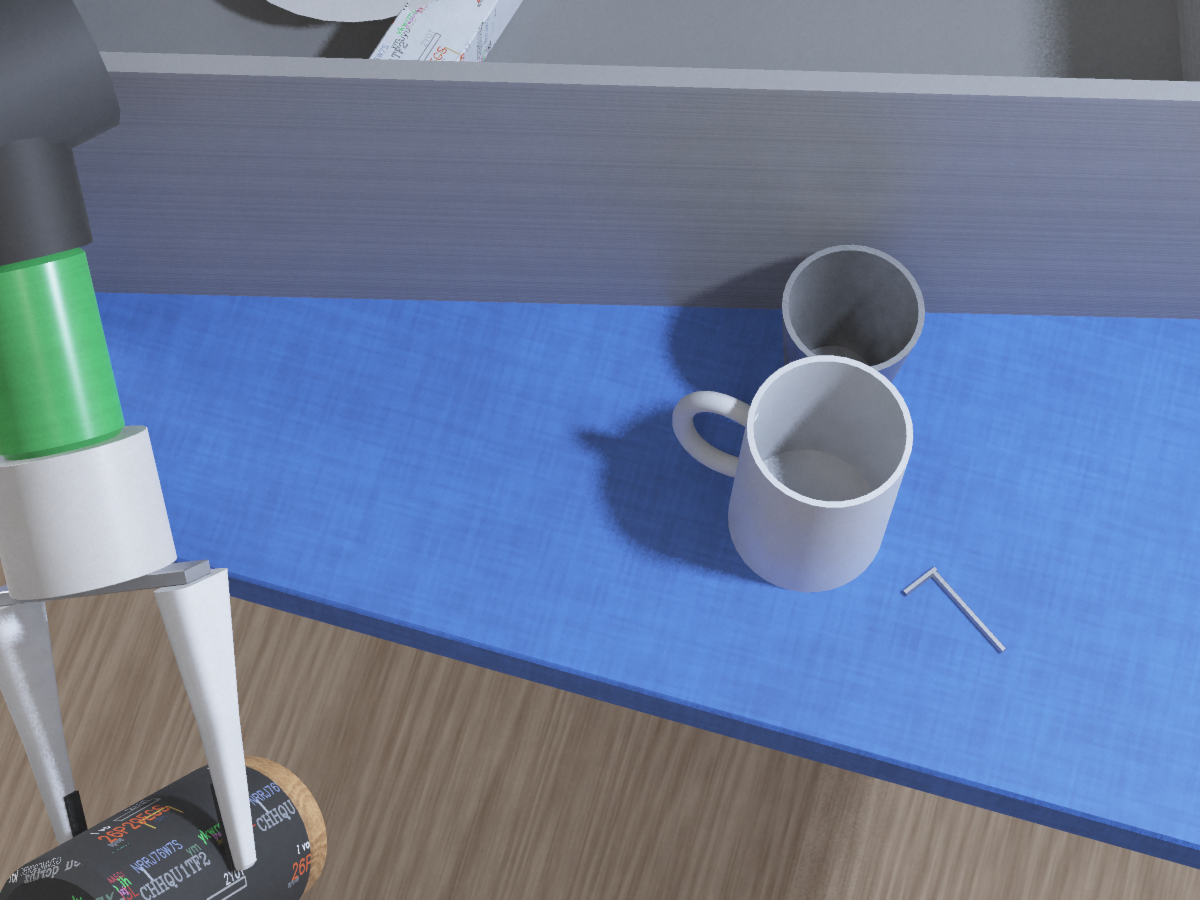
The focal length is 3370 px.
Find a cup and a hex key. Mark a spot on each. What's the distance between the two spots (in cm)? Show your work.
Cup: at (852, 308), depth ≈ 166.0 cm
Hex key: at (957, 600), depth ≈ 163.9 cm
Gap across the image ≈ 15.1 cm
Depth gap = 166.0 - 163.9 = 2.1 cm
Distance = √(gap across the image² + depth gap²) = √(15.1² + 2.1²) = 15.2 cm
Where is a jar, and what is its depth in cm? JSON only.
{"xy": [187, 847], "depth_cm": 133.9}
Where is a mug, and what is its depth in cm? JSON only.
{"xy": [815, 454], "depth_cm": 166.6}
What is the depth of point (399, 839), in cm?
229.9
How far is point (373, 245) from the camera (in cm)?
164.0
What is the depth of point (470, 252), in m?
1.646
